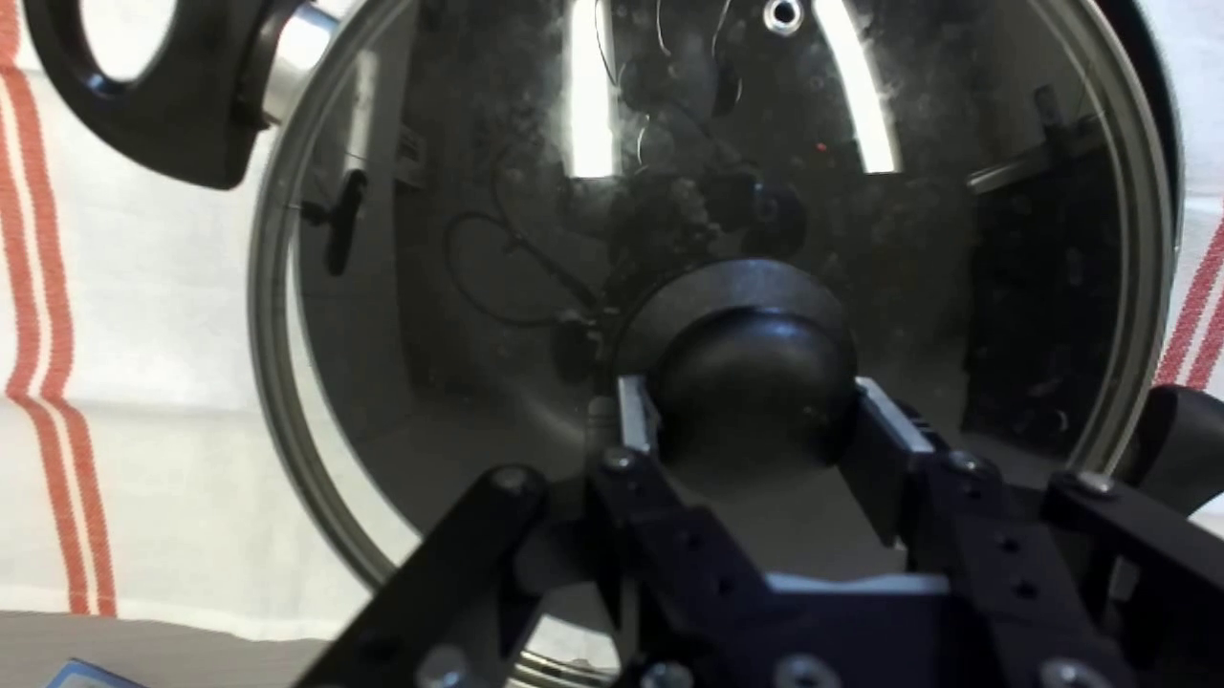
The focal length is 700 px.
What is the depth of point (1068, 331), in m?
0.20
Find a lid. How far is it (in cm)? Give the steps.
Location: (546, 151)
Endpoints: (254, 307), (1167, 173)
Size in the image = sqrt((1167 - 254)**2 + (307 - 173)**2) = 923 px
Real size ~ 25.6 cm
Distance from the camera = focal length * real size / size in the image = 700 * 25.6 / 923 = 19.4 cm
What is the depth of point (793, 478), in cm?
16.0
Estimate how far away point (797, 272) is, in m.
0.17
